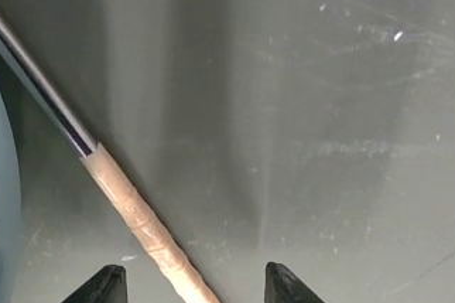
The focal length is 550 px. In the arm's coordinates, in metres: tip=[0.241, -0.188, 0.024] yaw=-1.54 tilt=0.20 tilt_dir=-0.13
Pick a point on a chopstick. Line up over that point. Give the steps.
Chopstick: pixel (156, 238)
Where the gripper would land: (192, 246)
Offset right in the image ≈ -0.010 m
Offset up in the image ≈ 0.006 m
Image right, in the arm's axes = (cos(yaw), sin(yaw)) = (cos(-1.54), sin(-1.54)) = (0.031, -1.000)
Image up, in the arm's axes = (-sin(yaw), cos(yaw)) = (1.000, 0.031)
Move = offset right × image right + offset up × image up = -0.010 × (0.031, -1.000) + 0.006 × (1.000, 0.031) = (0.006, 0.010) m
Goal = tip + move = (0.241, -0.188) + (0.006, 0.010) = (0.247, -0.178) m
Distance to move = √(0.006² + 0.010²) = 0.012 m
Lined up to begin with (within 0.02 m)? 0.012 < 0.02, so yes
